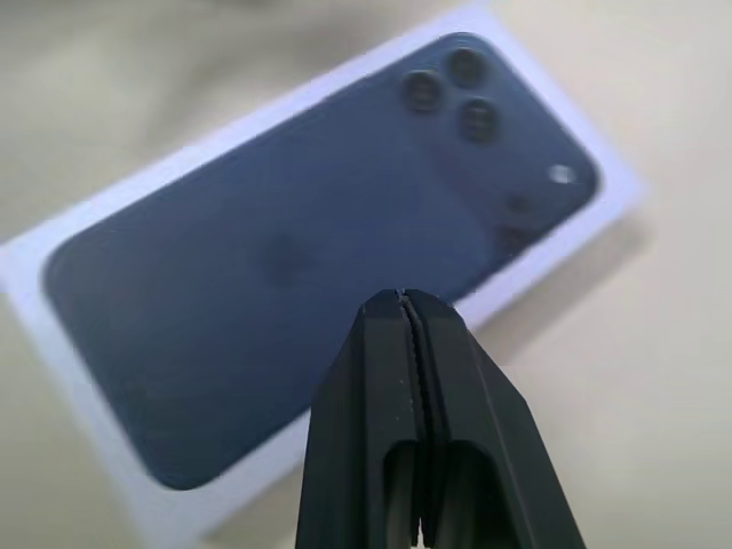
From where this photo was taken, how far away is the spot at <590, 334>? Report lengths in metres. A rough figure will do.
0.15 metres.
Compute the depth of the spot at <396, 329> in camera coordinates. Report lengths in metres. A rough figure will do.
0.08 metres.
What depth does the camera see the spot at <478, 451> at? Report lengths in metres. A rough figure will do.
0.06 metres.
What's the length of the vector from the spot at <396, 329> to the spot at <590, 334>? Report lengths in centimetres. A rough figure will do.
11 centimetres.
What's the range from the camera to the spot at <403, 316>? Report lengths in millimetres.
79 millimetres.
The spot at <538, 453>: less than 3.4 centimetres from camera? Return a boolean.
False
